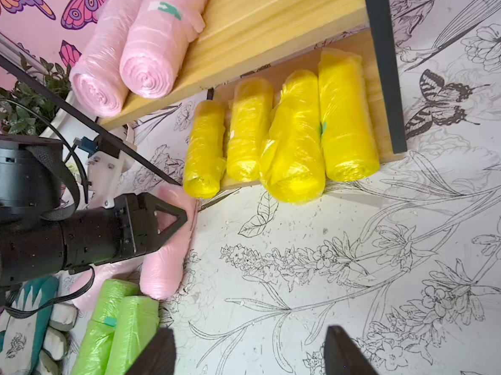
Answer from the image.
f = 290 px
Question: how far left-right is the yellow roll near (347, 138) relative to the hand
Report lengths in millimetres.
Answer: The left/right displacement of the yellow roll near (347, 138) relative to the tool tip is 97 mm to the right.

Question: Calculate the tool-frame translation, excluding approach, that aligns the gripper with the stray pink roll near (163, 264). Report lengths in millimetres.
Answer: To center the stray pink roll near (163, 264) on the tool axis, the gripper moves 110 mm to the left and 162 mm down.

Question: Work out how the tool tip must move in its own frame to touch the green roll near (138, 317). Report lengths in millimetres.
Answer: In the end effector's own frame, reaching the green roll near (138, 317) takes a move of 133 mm to the left, 199 mm down and 173 mm forward.

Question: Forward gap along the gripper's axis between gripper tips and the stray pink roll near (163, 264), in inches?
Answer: Ignoring sideways offset, the stray pink roll near (163, 264) is ahead of the fingertips along the gripper's axis by 8.6 in.

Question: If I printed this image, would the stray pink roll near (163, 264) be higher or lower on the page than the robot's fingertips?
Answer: The stray pink roll near (163, 264) is higher in the image.

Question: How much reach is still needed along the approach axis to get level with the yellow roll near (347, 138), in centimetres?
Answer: Looking down the gripper's axis, the fingertips are behind the yellow roll near (347, 138) by 21.3 cm.

